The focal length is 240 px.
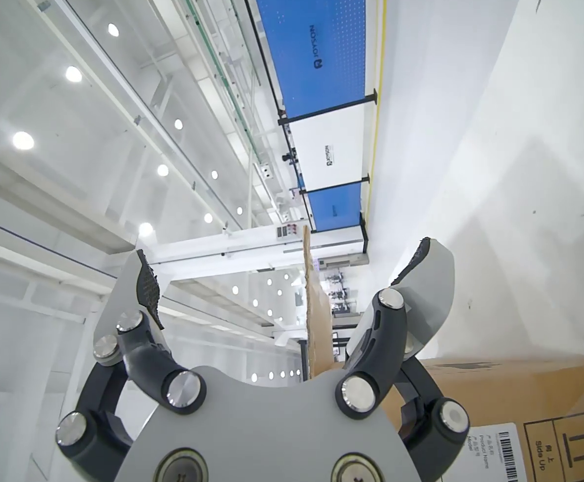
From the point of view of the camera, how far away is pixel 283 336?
7088 mm

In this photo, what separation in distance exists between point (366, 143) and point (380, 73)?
1.104 meters

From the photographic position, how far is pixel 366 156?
3476 mm

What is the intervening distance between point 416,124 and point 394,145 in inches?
25.06

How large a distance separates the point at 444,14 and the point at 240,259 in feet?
13.935

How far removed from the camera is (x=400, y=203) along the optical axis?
8.415ft

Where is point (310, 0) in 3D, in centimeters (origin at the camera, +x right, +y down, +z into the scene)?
(15.7, -202.9, 180.2)

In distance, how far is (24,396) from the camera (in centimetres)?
220.3

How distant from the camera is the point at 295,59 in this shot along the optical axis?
2.241 meters

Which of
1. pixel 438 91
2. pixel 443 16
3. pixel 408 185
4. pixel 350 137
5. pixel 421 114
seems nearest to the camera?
pixel 443 16

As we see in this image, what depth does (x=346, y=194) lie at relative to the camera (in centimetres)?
404.2

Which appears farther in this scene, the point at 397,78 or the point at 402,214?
the point at 402,214

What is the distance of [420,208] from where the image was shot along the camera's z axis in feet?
6.771

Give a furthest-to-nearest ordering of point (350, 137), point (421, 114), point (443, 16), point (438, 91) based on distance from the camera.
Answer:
point (350, 137) → point (421, 114) → point (438, 91) → point (443, 16)

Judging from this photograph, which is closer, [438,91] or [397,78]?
[438,91]

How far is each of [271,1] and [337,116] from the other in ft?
4.508

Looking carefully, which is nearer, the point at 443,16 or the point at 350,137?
the point at 443,16

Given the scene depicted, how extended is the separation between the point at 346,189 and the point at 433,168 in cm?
233.3

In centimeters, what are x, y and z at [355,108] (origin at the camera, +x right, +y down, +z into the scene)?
(74.5, -160.3, 278.7)

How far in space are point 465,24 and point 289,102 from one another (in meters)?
2.016

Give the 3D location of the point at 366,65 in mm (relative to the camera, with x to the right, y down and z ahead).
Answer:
(764, -1822, 2333)

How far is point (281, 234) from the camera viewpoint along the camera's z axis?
4545 millimetres

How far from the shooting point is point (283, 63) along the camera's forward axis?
7.421ft
